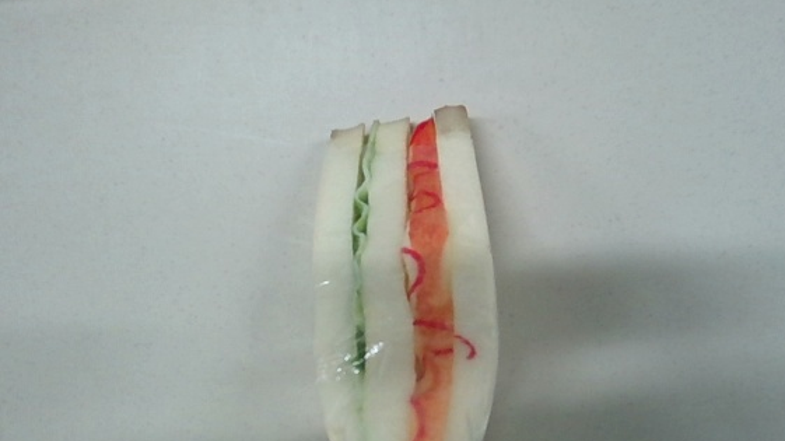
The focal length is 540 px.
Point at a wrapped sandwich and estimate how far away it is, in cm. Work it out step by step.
Position in the image: (407, 325)
Opposite edges: (315, 354), (496, 343)
Span in the image = √((496 − 315)² + (354 − 343)²) = 181 px
Actual span ≈ 4.5 cm
Distance = focal length × actual span / span in the image = 540 × 4.5 / 181 = 13.4 cm
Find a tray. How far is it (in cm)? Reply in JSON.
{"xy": [700, 156], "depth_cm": 19.2}
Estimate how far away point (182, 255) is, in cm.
20.1
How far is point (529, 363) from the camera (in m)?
0.205
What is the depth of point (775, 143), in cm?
19.0
